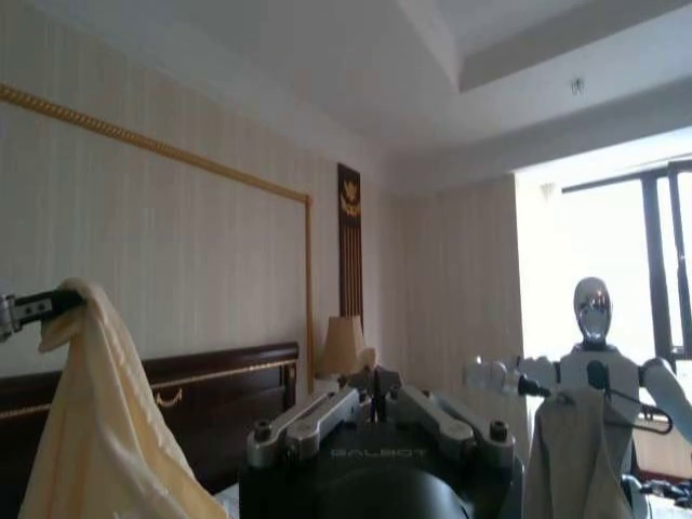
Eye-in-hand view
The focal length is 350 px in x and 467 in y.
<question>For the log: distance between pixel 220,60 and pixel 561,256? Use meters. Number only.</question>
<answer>3.74</answer>
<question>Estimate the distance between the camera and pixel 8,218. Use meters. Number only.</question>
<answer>1.29</answer>
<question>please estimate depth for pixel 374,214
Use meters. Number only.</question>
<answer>3.43</answer>
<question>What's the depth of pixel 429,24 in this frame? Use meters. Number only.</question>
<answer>2.04</answer>
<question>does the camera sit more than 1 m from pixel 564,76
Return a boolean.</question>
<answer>true</answer>
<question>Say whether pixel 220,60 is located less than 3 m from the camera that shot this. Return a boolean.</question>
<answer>true</answer>
